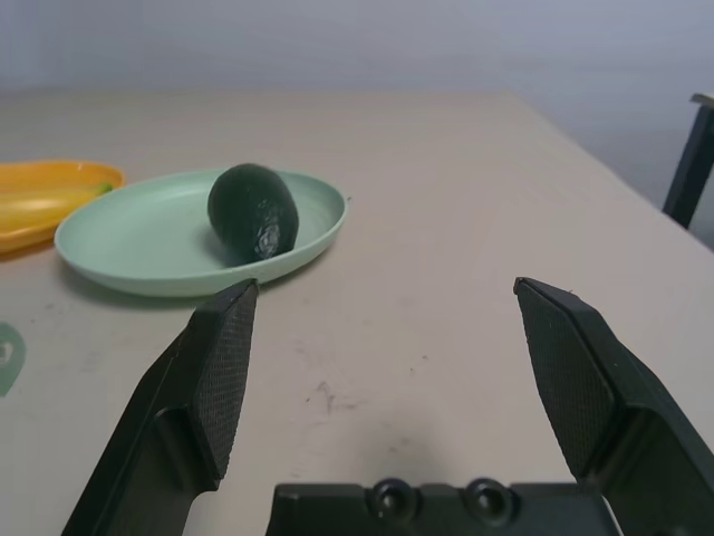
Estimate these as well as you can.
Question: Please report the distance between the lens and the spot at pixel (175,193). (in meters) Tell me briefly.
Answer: The camera sees the spot at pixel (175,193) at a depth of 0.367 m.

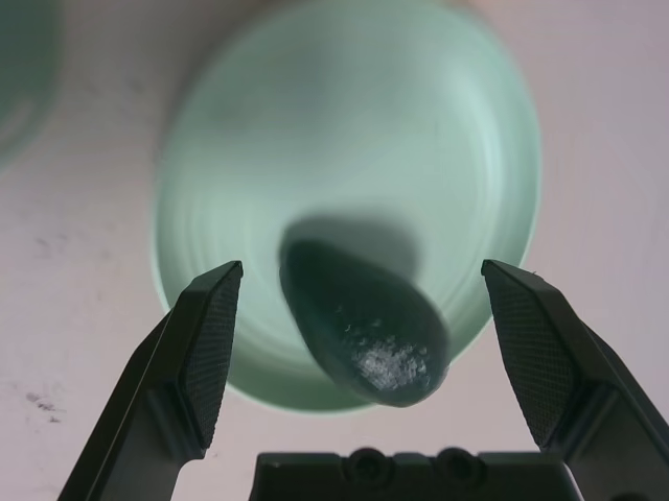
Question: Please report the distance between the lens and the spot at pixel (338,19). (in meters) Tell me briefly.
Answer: The camera sees the spot at pixel (338,19) at a depth of 0.163 m.

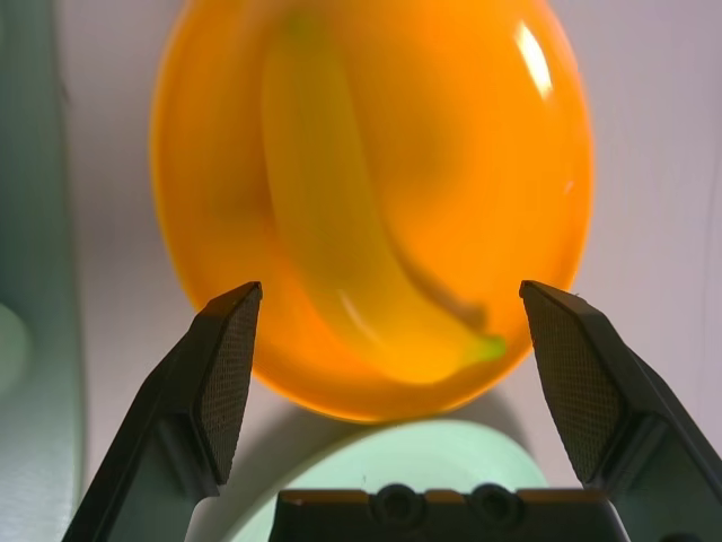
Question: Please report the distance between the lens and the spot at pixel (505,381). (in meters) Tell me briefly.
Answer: The camera sees the spot at pixel (505,381) at a depth of 0.227 m.

